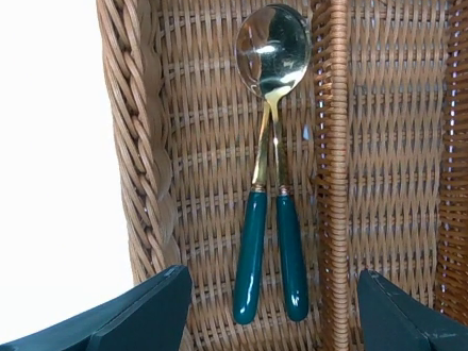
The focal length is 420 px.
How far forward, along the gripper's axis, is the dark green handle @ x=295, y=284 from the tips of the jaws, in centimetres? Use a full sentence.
Along the gripper's pointing direction, the dark green handle @ x=295, y=284 lies ahead of the fingertips by 5.7 cm.
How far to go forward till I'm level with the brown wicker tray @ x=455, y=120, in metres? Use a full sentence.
Projected onto the approach axis, the distance from the fingertips to the brown wicker tray @ x=455, y=120 comes to 0.134 m.
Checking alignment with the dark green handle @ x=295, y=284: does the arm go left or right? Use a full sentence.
With respect to the fingers, the dark green handle @ x=295, y=284 is located on the right.
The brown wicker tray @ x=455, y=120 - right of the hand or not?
yes
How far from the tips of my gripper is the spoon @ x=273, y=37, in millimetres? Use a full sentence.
The straight-line distance between the gripper tips and the spoon @ x=273, y=37 is 133 mm.
